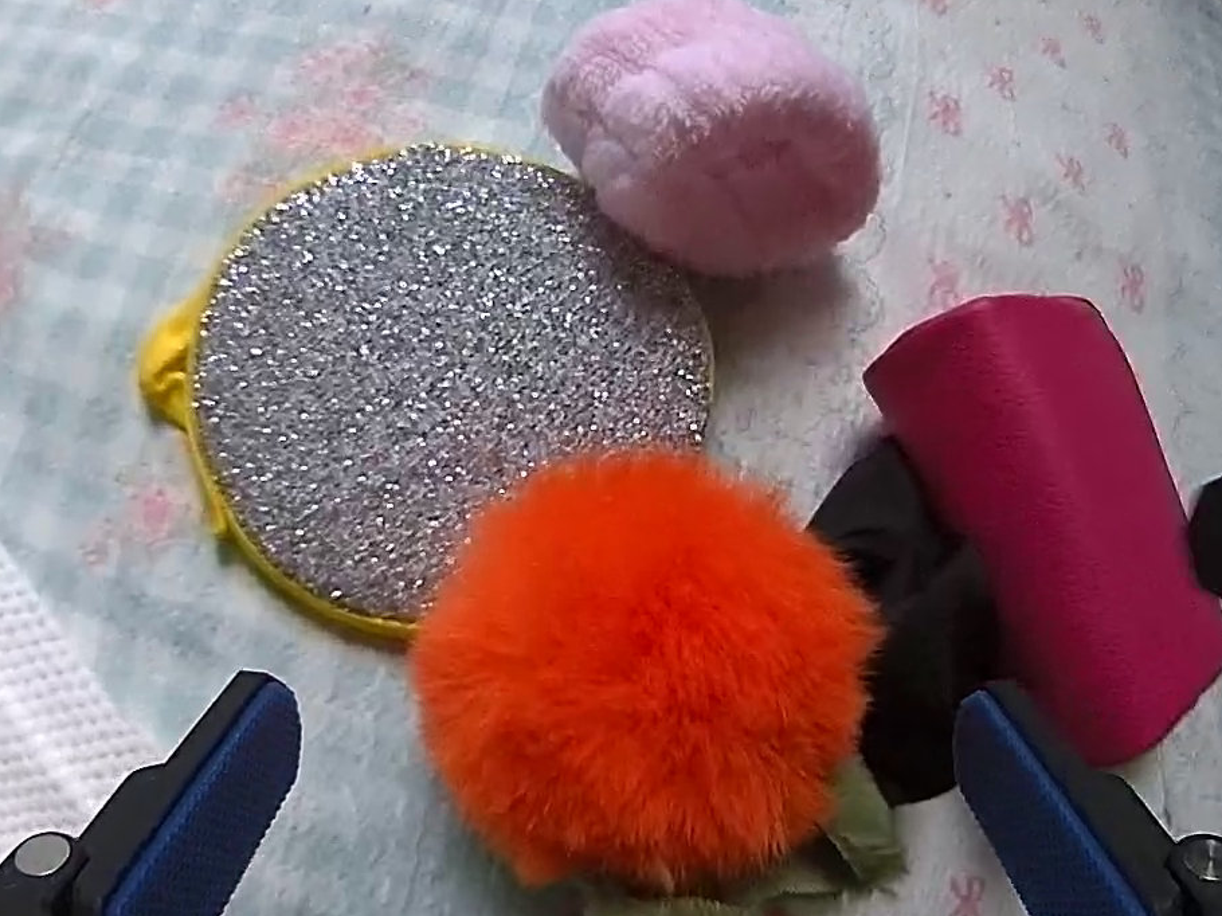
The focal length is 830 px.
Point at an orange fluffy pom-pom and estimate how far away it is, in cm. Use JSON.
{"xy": [641, 653], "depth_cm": 10.6}
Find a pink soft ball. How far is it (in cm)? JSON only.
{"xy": [708, 125], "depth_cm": 14.3}
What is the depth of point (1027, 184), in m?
0.222
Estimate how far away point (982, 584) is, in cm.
14.0
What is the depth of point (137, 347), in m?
0.161
